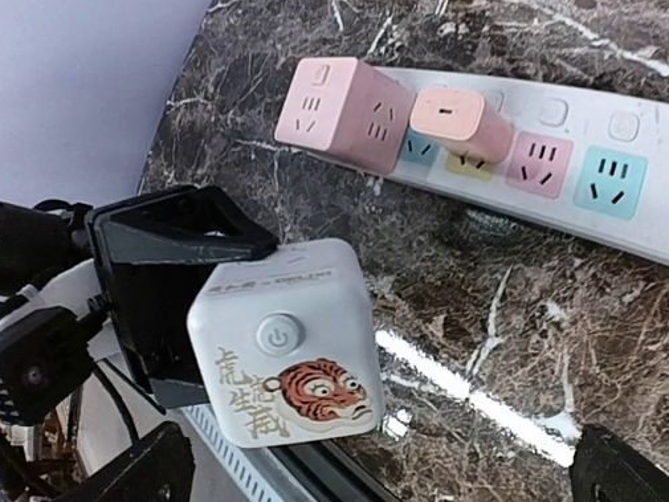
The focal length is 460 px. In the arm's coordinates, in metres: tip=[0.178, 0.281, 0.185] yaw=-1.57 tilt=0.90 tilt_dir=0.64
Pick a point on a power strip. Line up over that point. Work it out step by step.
Power strip: pixel (616, 171)
Going straight down, the gripper lands at: (575, 376)
Error right in the image ≈ 0.037 m
Error up in the image ≈ 0.104 m
Image right, in the arm's axes = (cos(yaw), sin(yaw)) = (cos(-1.57), sin(-1.57)) = (0.001, -1.000)
Image up, in the arm's axes = (-sin(yaw), cos(yaw)) = (1.000, 0.001)
Move = error right × image right + error up × image up = 0.037 × (0.001, -1.000) + 0.104 × (1.000, 0.001) = (0.104, -0.037) m
Target = tip + move = (0.178, 0.281) + (0.104, -0.037) = (0.282, 0.244) m
Length of the move = √(0.104² + (-0.037)²) = 0.110 m
Lined up to begin with (within 0.02 m)? 0.110 ≥ 0.02, so no
